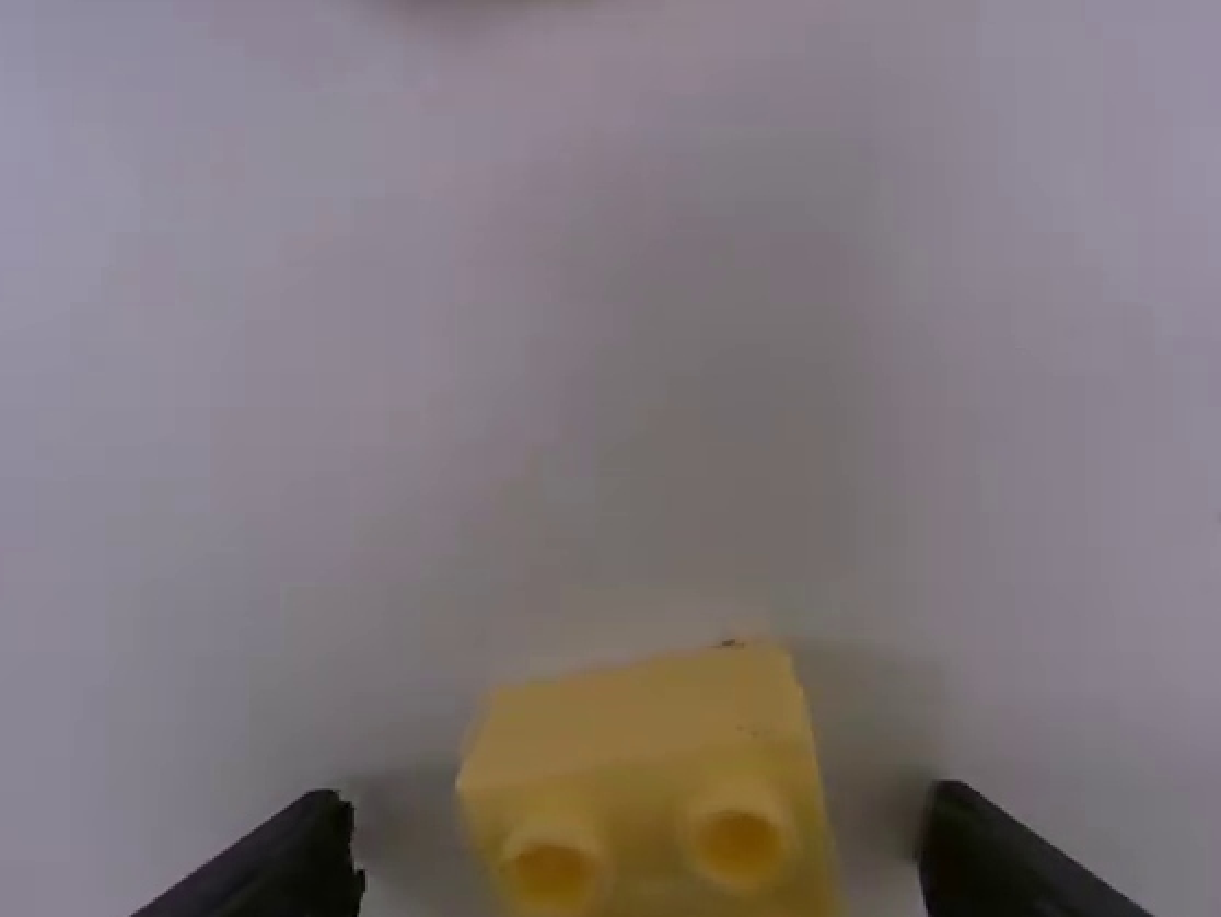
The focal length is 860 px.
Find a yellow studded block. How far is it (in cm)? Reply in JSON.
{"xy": [685, 830], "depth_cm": 7.4}
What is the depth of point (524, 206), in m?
0.079
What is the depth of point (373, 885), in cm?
10.1
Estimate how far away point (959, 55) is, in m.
0.074
